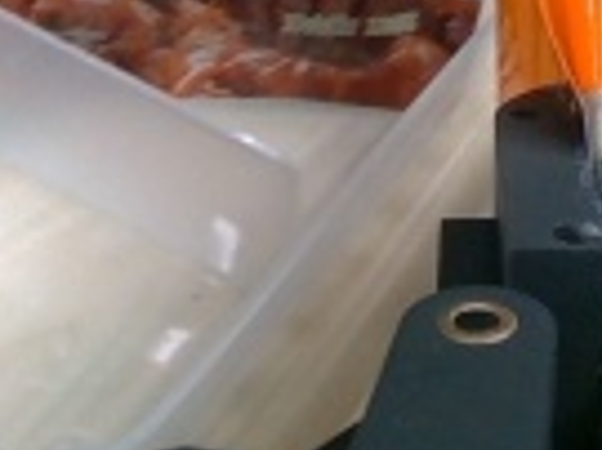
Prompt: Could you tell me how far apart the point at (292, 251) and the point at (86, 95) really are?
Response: Roughly 6.9 cm.

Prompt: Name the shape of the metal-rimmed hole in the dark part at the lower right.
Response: Round, like a ring

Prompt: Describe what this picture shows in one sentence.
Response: A blurry close-up shows translucent white plastic container walls on a pale surface, a shiny reddish-brown package at the top, and dark gripper parts with a bit of orange on the right.

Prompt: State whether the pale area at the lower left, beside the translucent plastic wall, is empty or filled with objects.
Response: It looks empty, with no objects lying on it.

